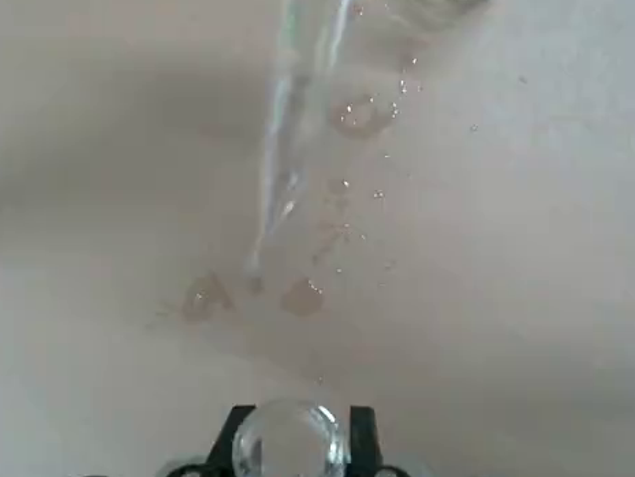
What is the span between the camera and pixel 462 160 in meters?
0.318

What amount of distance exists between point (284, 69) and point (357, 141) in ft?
0.233

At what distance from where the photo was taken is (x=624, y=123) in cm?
31.8

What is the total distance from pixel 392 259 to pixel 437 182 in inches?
2.16

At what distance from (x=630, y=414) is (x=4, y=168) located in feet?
1.283

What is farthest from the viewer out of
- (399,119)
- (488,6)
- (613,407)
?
(488,6)

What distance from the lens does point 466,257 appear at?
0.298 meters

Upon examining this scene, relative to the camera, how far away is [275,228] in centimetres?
31.3

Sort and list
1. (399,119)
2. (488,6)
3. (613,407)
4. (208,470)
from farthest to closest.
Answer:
(488,6) → (399,119) → (613,407) → (208,470)

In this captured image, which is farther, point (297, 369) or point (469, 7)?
point (469, 7)

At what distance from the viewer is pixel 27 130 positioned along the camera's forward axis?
34.8cm

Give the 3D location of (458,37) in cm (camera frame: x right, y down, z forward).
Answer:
(9.2, -13.0, 34.7)

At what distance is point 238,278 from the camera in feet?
0.999

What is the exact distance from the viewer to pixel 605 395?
0.268 meters

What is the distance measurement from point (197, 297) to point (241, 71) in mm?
151

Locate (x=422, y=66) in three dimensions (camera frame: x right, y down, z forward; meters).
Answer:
(0.067, -0.110, 0.342)

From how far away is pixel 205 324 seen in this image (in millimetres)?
297

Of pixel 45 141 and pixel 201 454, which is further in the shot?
pixel 45 141

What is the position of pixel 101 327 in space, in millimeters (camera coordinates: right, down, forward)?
(-122, 51, 301)

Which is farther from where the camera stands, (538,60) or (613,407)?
(538,60)

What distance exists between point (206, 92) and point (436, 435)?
9.82 inches

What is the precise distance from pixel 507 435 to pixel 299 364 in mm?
114

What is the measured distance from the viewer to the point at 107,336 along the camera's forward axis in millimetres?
299
